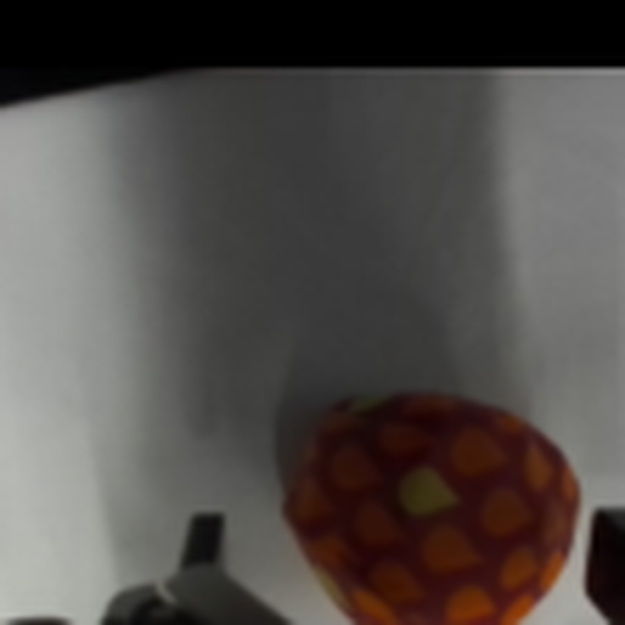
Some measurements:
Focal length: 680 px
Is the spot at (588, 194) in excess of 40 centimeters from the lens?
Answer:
No.
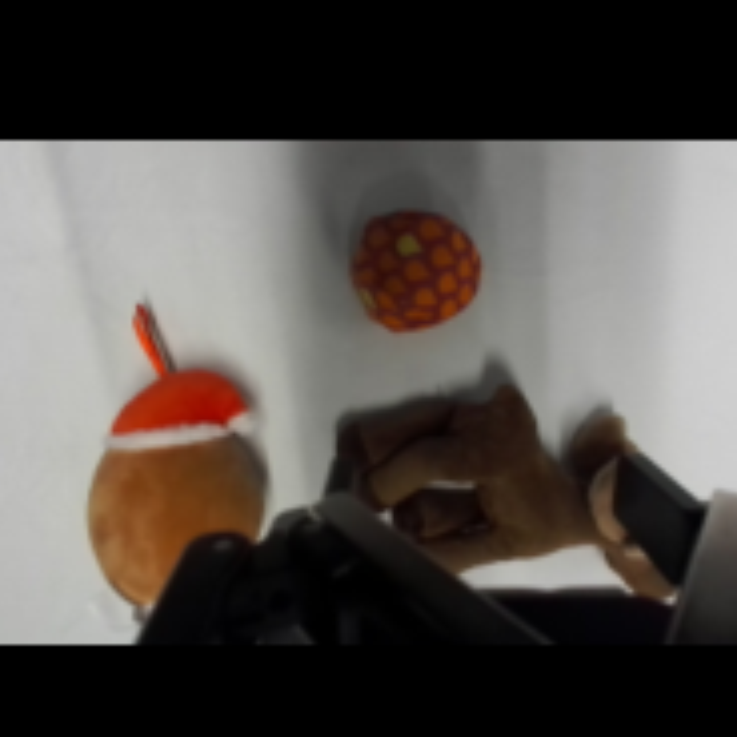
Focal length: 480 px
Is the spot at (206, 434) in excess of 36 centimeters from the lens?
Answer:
No.
